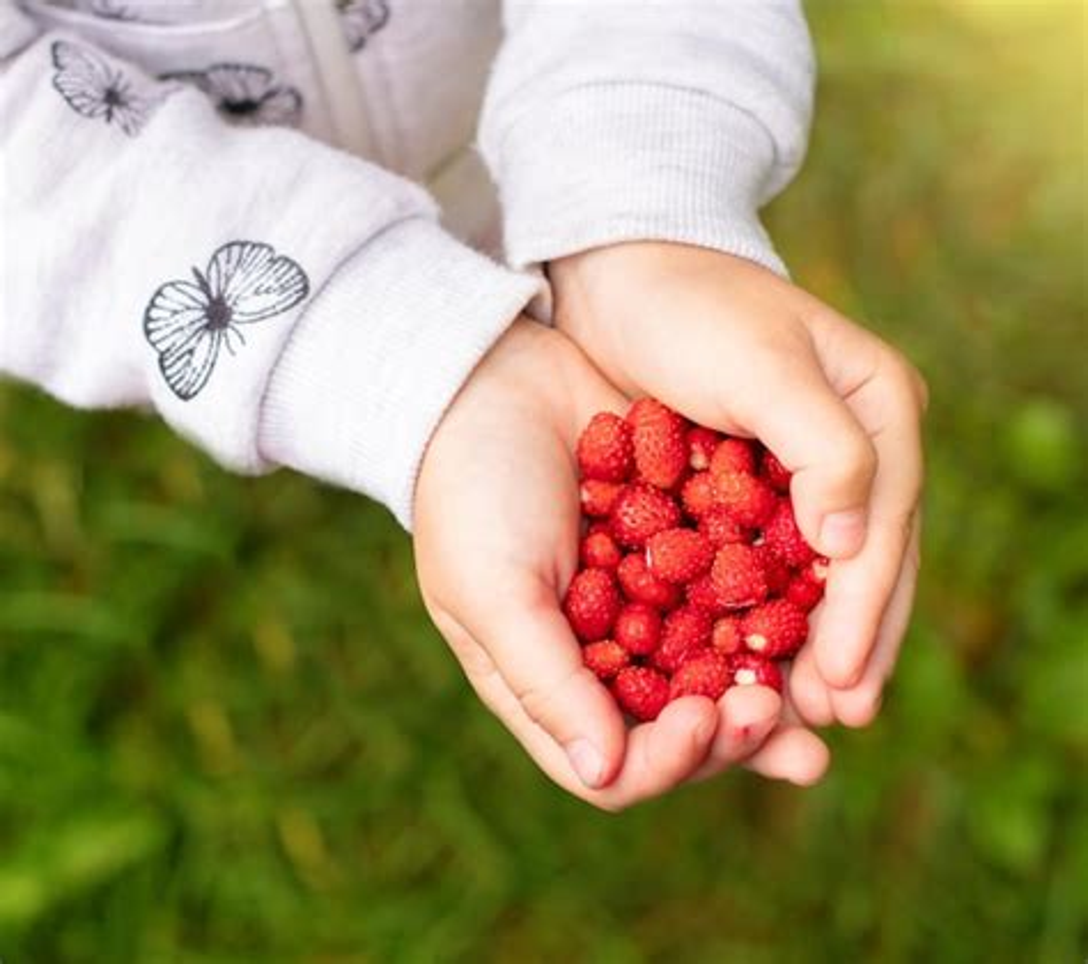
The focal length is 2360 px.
Query: Checking: how far is the wild strawberry at pixel x=657, y=444 from my camera right now?
(A) 206 mm (B) 446 mm (C) 95 mm (D) 44 mm
Result: B
Query: How long would the wild strawberry at pixel x=657, y=444 be if I held it up to a ruler (millimeters)?
Result: 17 mm
